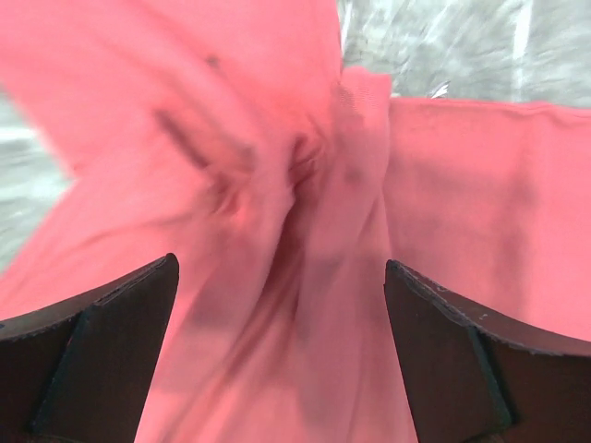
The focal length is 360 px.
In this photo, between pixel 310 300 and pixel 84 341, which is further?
pixel 310 300

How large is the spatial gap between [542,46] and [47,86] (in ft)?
0.859

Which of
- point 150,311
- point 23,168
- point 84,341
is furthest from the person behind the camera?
point 23,168

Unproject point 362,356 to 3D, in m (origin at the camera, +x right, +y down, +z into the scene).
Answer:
(0.038, 0.074, 0.201)

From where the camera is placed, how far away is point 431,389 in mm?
98

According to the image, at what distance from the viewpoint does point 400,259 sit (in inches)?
7.95

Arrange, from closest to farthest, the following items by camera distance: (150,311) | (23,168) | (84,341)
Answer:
1. (84,341)
2. (150,311)
3. (23,168)

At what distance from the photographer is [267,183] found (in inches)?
7.32

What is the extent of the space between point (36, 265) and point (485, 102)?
25.5 centimetres

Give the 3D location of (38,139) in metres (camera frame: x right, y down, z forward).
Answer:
(-0.126, -0.041, 0.176)

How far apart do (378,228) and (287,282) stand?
2.24 inches

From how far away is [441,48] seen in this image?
0.635ft

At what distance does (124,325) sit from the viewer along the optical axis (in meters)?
0.104

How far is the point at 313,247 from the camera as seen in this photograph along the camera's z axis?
0.622 feet

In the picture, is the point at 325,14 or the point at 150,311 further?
the point at 325,14

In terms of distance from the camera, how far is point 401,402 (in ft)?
0.660

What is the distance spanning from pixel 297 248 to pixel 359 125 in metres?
0.072

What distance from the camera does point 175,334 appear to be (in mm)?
187

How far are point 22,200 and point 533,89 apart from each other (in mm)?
279

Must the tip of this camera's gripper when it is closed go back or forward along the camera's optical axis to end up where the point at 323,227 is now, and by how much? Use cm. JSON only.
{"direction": "forward", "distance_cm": 4.0}

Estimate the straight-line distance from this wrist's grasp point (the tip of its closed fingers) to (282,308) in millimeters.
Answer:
57

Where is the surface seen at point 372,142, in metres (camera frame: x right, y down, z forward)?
(0.041, -0.042, 0.189)

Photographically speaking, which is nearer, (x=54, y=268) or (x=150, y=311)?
(x=150, y=311)

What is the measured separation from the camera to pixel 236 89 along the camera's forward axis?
0.181 m

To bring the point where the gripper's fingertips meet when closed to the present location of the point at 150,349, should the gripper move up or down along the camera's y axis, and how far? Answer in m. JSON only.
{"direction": "down", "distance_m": 0.025}

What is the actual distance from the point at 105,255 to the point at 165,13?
0.125 meters

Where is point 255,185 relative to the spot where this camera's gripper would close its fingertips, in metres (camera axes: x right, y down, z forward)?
(-0.014, -0.038, 0.036)
